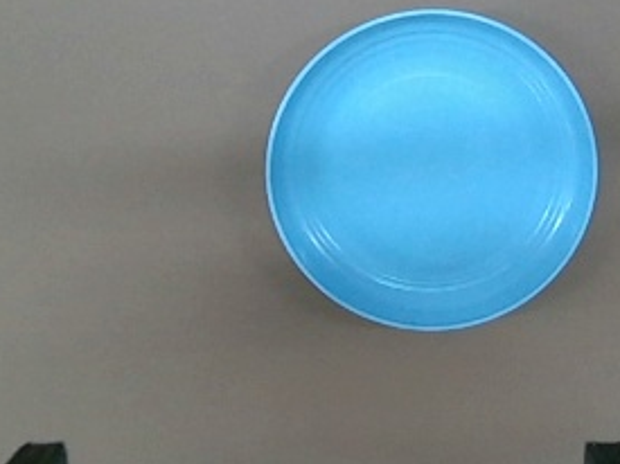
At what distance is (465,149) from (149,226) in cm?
20.5

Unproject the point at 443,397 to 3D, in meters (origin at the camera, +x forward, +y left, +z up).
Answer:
(0.587, -0.089, -0.108)

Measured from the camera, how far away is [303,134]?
1.728 feet

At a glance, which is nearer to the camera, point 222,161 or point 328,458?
point 222,161

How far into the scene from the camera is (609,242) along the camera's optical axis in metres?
0.543

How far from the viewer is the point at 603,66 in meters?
0.509

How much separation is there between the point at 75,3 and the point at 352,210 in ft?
0.687

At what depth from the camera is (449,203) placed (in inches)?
21.15

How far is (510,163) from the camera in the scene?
1.725 feet

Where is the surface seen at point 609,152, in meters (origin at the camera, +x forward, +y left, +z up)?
(0.525, -0.185, 0.049)

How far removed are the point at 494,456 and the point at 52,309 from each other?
1.008 ft

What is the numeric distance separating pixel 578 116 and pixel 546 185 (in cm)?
4.9

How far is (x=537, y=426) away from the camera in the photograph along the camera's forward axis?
0.588 m

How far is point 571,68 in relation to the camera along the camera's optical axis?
0.511m

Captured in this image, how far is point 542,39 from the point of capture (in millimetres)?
507

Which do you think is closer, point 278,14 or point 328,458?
point 278,14

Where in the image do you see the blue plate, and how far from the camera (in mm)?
[434, 170], 532 mm

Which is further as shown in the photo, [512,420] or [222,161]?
[512,420]
